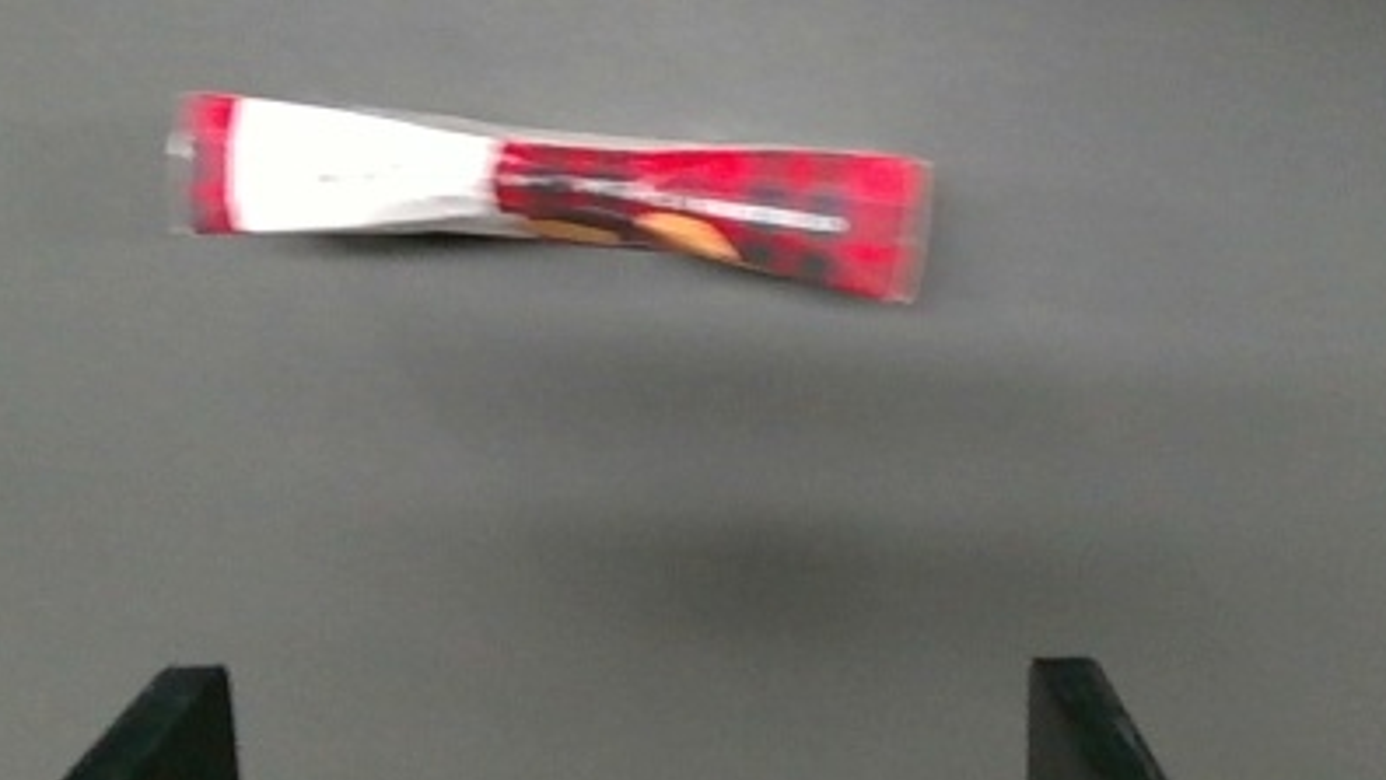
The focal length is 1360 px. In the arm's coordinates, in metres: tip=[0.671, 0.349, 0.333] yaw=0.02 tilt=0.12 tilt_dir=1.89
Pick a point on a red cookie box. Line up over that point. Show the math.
Red cookie box: at (544, 197)
Where the gripper would land: (715, 333)
Offset right in the picture ≈ -0.044 m
Offset up in the picture ≈ 0.053 m
Picture right, in the arm's axes = (cos(yaw), sin(yaw)) = (cos(0.02), sin(0.02)) = (1.000, 0.020)
Picture up, in the arm's axes = (-sin(yaw), cos(yaw)) = (-0.020, 1.000)
Move = offset right × picture right + offset up × picture up = -0.044 × (1.000, 0.020) + 0.053 × (-0.020, 1.000) = (-0.045, 0.052) m
Target = tip + move = (0.671, 0.349) + (-0.045, 0.052) = (0.626, 0.401) m
Distance to move = √((-0.045)² + 0.052²) = 0.069 m
Lined up before the move (within 0.02 m)? 0.069 ≥ 0.02, so no
